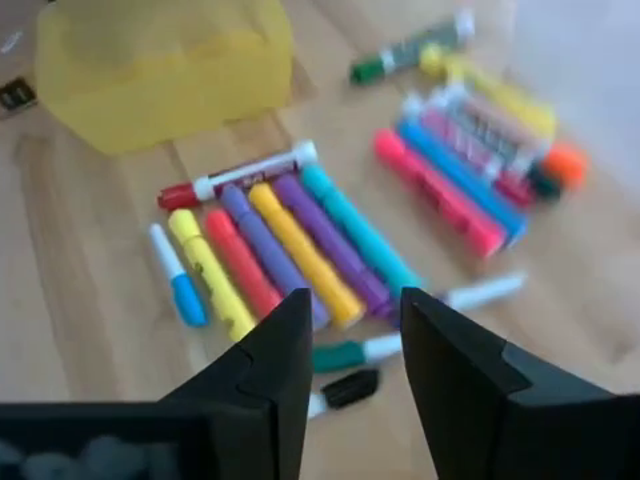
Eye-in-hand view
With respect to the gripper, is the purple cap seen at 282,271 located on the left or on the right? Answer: Left
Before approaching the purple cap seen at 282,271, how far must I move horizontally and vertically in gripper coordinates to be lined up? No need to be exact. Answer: Left by 4 cm; down by 6 cm
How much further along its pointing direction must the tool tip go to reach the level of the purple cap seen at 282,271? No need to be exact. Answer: 16 cm
